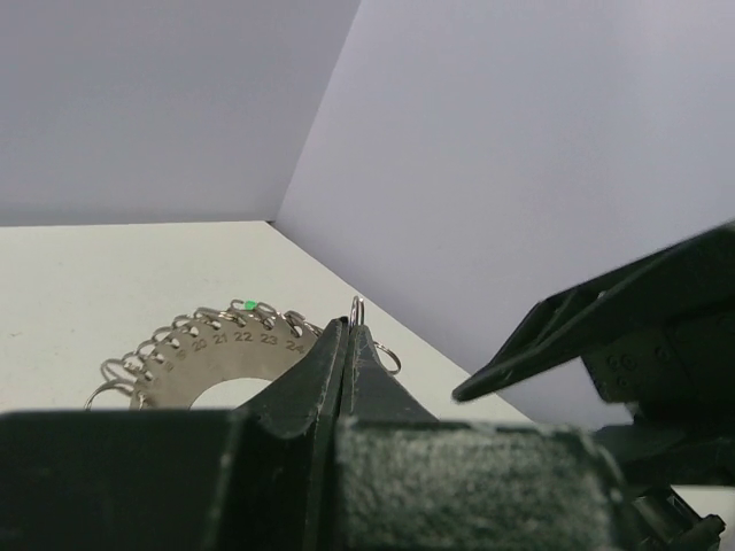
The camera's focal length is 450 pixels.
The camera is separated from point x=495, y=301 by 30 in.
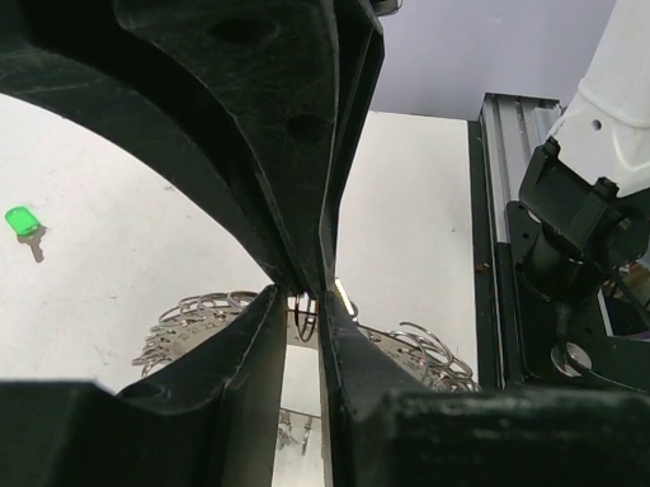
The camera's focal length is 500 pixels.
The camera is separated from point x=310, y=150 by 4 in.
